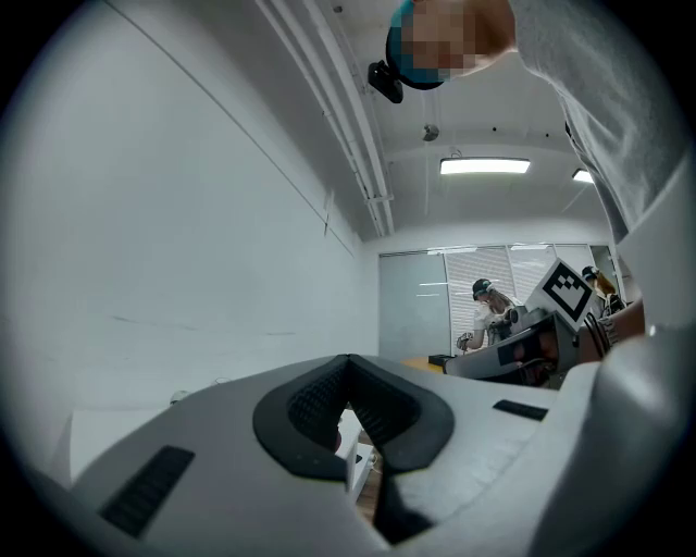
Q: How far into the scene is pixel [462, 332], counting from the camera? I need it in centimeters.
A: 192.5 centimeters
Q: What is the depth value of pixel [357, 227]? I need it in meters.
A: 2.765 meters
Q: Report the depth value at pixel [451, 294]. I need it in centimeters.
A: 214.3 centimeters
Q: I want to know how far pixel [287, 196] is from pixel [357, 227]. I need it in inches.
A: 70.0 inches
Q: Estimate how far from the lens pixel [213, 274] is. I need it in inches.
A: 24.1 inches
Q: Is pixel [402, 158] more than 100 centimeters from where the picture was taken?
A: yes
